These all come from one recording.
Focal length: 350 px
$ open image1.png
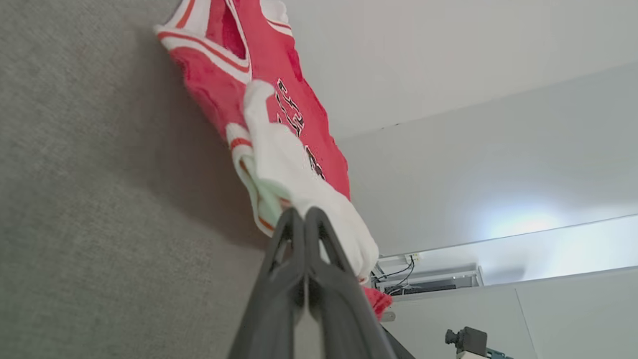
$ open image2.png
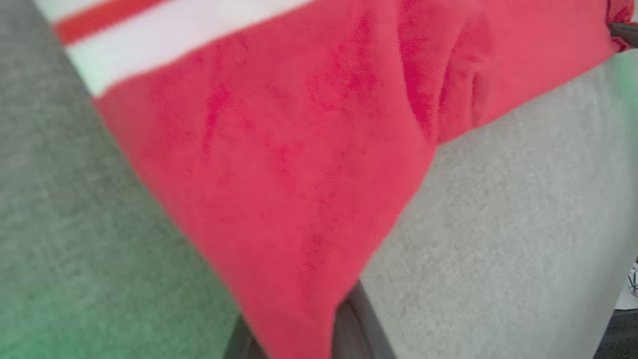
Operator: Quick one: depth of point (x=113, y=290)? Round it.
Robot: 9cm
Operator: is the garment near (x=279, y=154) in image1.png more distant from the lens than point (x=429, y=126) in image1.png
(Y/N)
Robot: N
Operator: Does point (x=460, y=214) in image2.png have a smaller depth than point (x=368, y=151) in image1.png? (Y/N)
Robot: Y
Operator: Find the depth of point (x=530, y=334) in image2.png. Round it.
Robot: 18cm
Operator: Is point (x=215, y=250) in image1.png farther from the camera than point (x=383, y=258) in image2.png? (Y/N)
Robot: Y
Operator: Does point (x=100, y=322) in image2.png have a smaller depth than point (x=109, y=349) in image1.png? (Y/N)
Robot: Y
